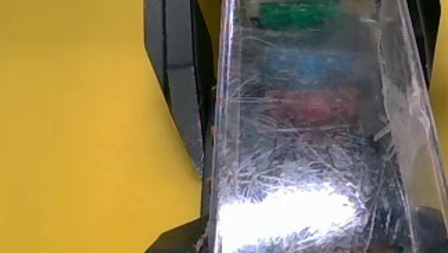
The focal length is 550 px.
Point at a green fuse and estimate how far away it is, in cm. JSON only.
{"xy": [304, 13], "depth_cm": 12.0}
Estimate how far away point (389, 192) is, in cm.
9.0
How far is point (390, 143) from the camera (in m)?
0.098
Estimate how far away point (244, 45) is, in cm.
11.4
